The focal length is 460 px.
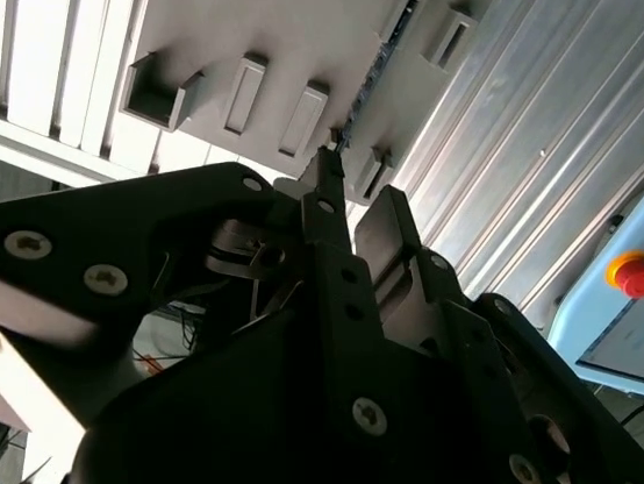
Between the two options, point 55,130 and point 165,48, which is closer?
point 165,48

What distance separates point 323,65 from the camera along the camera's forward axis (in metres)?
0.319

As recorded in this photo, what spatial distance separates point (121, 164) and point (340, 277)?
1.093ft

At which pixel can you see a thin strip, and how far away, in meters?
[364, 93], 0.328 meters

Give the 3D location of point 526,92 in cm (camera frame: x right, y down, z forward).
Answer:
(15.0, -11.0, 33.2)

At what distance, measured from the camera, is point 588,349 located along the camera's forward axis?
0.419 meters

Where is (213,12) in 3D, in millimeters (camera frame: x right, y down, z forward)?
(-73, -154, 301)

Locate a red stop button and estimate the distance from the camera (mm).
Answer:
(637, 276), 351 mm

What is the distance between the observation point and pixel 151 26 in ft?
1.008

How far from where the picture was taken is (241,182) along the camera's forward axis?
0.112 m

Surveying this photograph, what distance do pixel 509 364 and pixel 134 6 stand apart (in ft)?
1.051

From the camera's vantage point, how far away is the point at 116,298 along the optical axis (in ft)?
0.230

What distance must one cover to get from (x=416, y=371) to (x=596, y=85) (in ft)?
1.093

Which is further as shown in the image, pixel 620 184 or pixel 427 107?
pixel 620 184

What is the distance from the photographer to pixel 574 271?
418mm

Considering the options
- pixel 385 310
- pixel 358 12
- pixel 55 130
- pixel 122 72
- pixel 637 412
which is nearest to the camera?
pixel 385 310

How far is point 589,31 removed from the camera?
0.309m

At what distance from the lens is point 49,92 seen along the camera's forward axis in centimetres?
34.0

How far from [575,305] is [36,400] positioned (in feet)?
1.360
